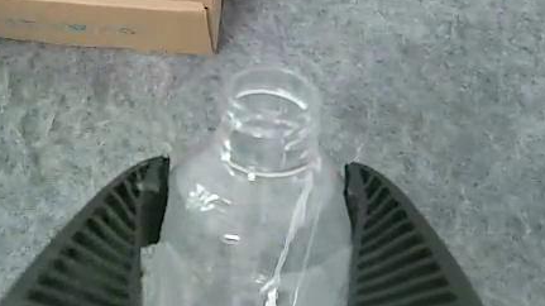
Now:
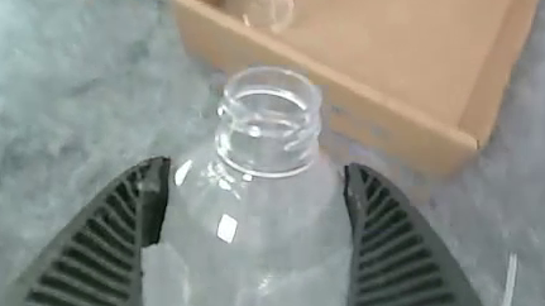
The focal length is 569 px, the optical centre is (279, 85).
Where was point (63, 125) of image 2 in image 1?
out of view
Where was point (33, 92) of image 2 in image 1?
out of view
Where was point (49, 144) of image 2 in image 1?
out of view
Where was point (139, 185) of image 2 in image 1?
on the gripper
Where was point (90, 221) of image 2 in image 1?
on the gripper
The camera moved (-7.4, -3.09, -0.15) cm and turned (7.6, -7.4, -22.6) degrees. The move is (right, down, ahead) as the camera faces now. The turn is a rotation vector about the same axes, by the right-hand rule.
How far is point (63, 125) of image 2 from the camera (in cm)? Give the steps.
Match in image 1: out of view, so can't triangulate
Estimated depth: about 29.0 cm
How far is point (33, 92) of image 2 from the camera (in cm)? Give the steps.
Match in image 1: out of view, so can't triangulate
Estimated depth: about 29.7 cm
